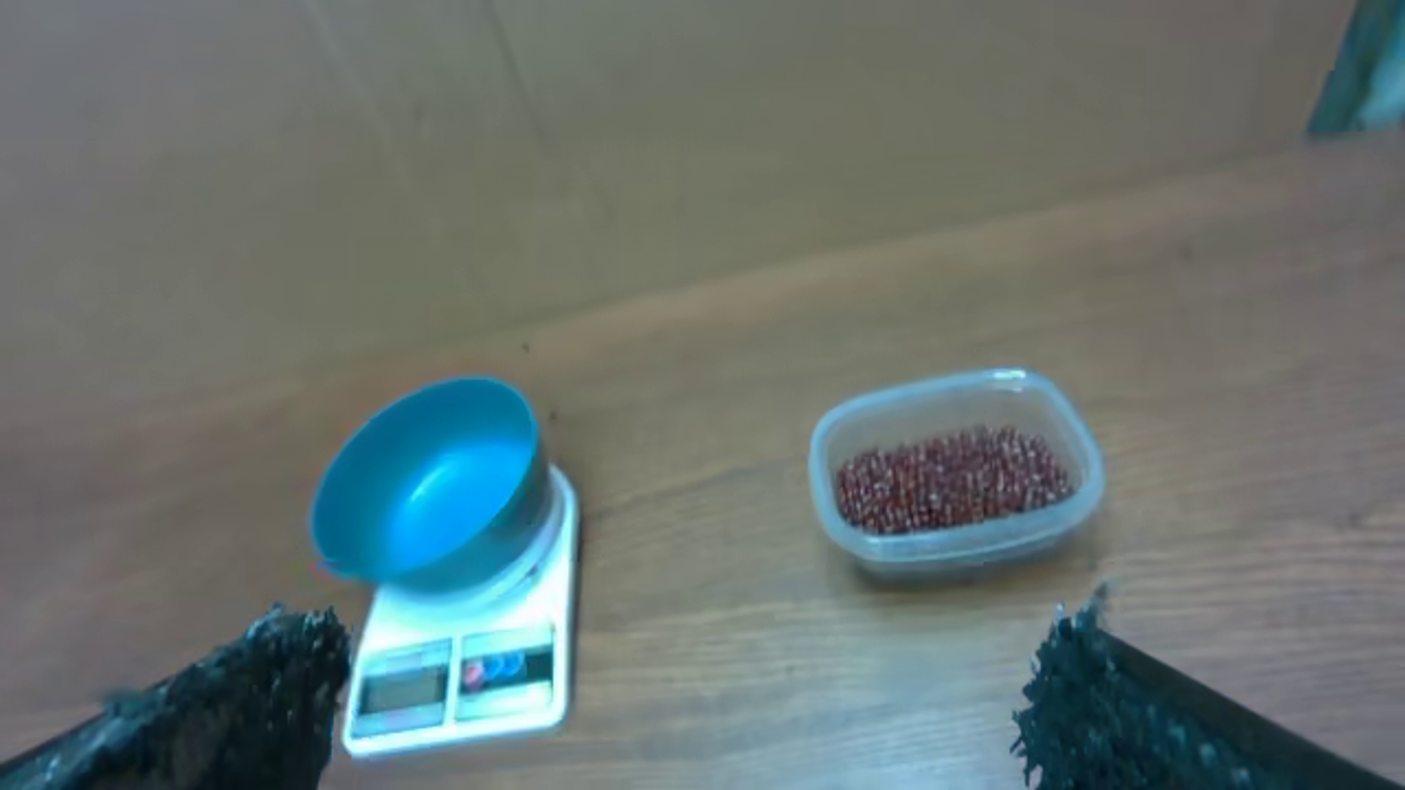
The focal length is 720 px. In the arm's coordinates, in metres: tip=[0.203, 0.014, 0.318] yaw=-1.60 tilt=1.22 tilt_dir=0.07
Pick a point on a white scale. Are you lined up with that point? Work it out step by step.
White scale: at (462, 672)
Going straight down, the gripper lands: below the image
Offset right in the image ≈ -0.241 m
Offset up in the image ≈ 0.151 m
Image right, in the arm's axes = (cos(yaw), sin(yaw)) = (cos(-1.60), sin(-1.60)) = (-0.029, -1.000)
Image up, in the arm's axes = (-sin(yaw), cos(yaw)) = (1.000, -0.029)
Move = offset right × image right + offset up × image up = -0.241 × (-0.029, -1.000) + 0.151 × (1.000, -0.029) = (0.158, 0.237) m
Goal = tip + move = (0.203, 0.014) + (0.158, 0.237) = (0.361, 0.251) m
Distance to move = √(0.158² + 0.237²) = 0.285 m
Lined up (within 0.02 m)? 0.285 ≥ 0.02, so no
